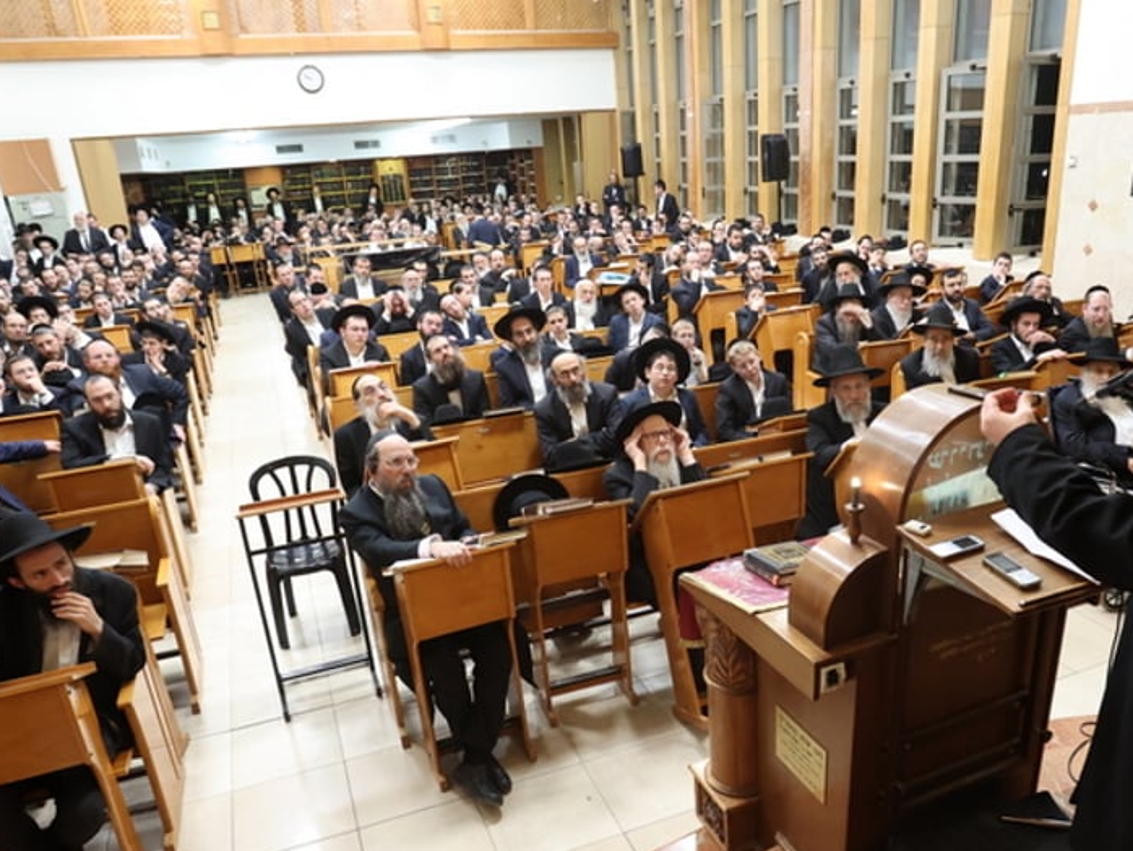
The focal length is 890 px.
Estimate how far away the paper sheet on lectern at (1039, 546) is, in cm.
179.8
